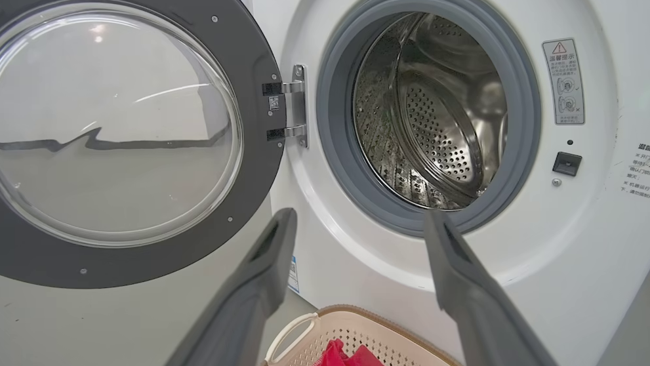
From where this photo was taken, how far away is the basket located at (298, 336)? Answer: 535 millimeters
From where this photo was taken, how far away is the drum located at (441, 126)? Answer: 731 millimeters
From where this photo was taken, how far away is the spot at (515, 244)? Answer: 374 millimeters
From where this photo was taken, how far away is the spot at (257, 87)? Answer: 488 millimeters
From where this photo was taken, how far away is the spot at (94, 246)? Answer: 436 millimeters
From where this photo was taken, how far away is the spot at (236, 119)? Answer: 481 millimeters
